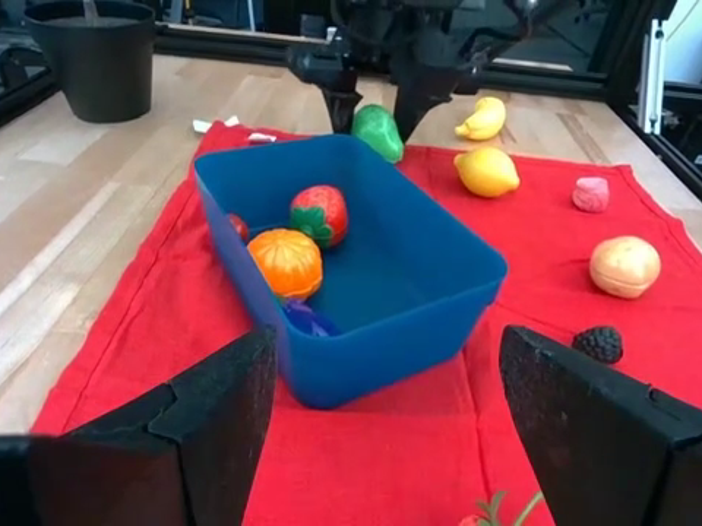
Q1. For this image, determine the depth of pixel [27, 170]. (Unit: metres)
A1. 0.401 metres

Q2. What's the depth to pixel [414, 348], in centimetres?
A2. 23.6 centimetres

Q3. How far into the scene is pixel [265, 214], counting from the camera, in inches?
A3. 14.1 inches

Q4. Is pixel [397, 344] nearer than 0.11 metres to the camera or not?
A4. No

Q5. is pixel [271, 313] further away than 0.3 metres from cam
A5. No

